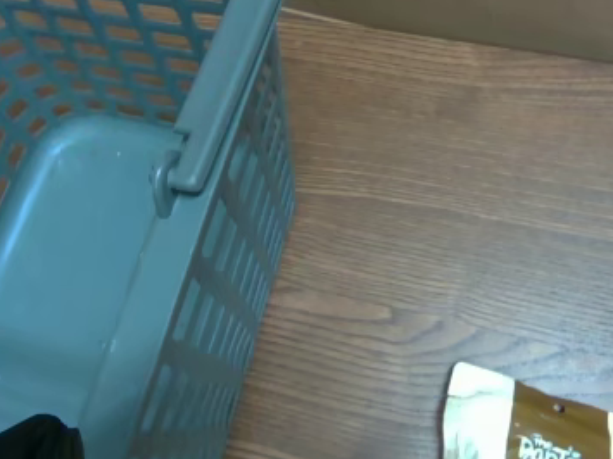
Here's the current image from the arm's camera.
Q: Test item: indicate whether the packet located at (530, 440) is located left or right of the gripper.
A: Right.
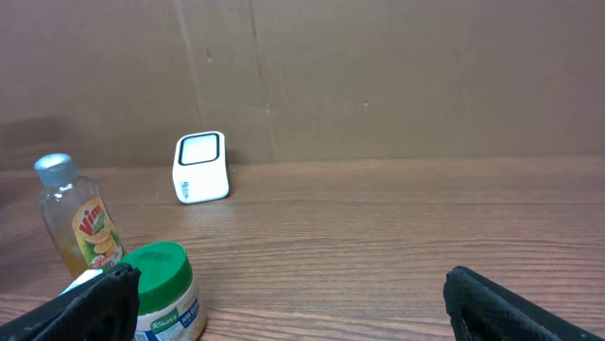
Q: Test item: indicate whether the jar located at (171, 318) is located left or right of the gripper.
A: Left.
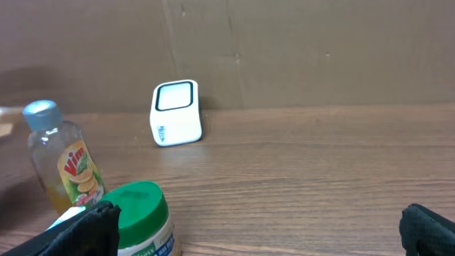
Q: Test item: indicate whether the bottle located at (65, 167) is located left or right of the gripper.
A: Left.
